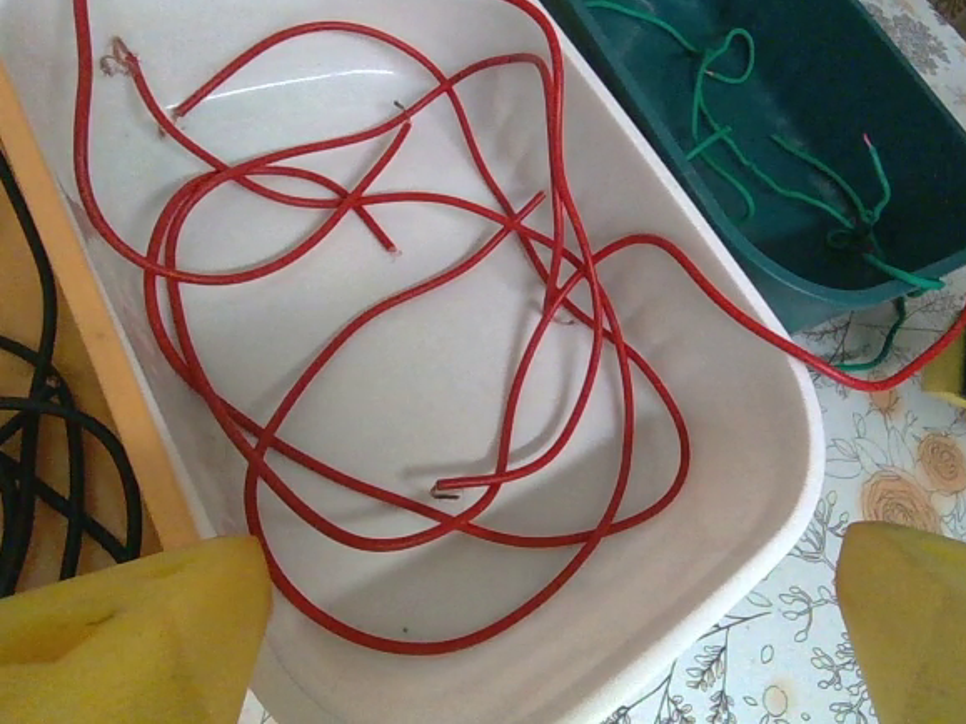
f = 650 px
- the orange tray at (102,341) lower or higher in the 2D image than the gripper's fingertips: higher
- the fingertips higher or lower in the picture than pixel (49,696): higher
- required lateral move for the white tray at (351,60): left
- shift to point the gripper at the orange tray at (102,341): left 8.9 cm / up 1.3 cm
